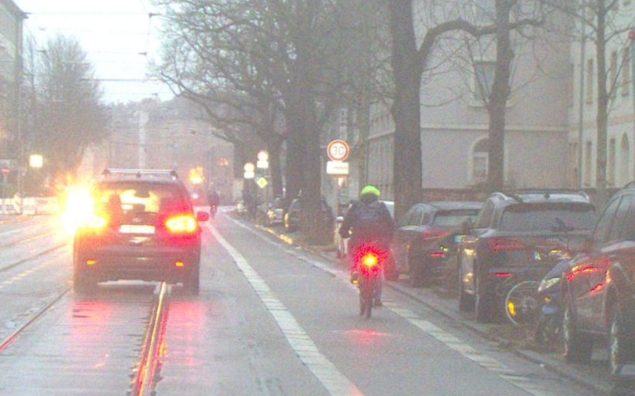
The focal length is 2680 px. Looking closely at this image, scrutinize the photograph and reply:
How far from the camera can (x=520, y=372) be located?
85.2ft

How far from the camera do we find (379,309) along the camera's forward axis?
35.1 meters

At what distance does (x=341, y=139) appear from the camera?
247 feet

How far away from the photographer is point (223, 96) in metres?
75.3

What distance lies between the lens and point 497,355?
2886 cm

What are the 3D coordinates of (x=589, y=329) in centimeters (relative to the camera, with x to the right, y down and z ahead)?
(268, 128, 2658)

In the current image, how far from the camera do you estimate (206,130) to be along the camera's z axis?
248 ft

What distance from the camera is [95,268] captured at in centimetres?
3777

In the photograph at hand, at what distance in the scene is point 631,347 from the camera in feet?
77.9

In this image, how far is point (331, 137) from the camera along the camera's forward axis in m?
75.4

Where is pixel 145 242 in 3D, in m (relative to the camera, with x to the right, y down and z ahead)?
(-2.43, 0.63, 37.87)
